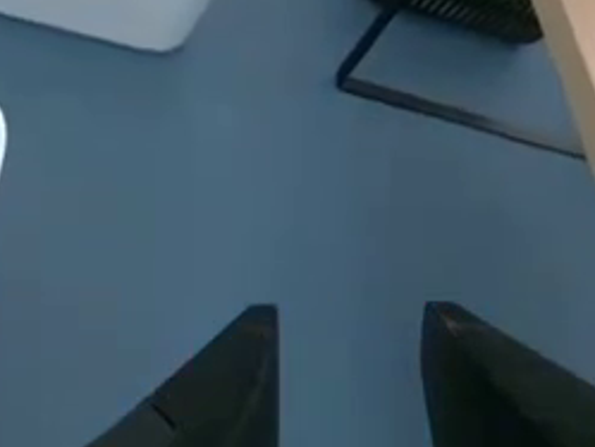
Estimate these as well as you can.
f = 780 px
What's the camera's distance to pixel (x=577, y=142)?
Around 49.7 centimetres

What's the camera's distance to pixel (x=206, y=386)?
Around 7.8 centimetres

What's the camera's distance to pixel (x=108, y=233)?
Around 31.1 centimetres

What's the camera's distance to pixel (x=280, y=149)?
Around 37.9 centimetres

